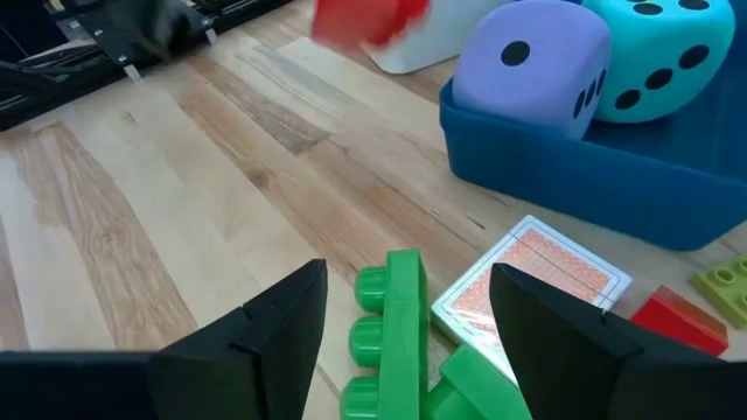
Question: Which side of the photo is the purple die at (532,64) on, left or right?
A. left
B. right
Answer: B

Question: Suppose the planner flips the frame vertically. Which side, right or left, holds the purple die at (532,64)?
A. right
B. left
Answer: A

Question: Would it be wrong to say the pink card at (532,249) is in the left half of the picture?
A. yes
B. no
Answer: A

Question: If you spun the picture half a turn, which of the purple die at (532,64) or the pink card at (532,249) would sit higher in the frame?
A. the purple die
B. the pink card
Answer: B

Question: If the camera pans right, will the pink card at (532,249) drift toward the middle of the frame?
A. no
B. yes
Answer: B

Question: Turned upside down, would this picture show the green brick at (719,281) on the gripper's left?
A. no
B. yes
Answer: B

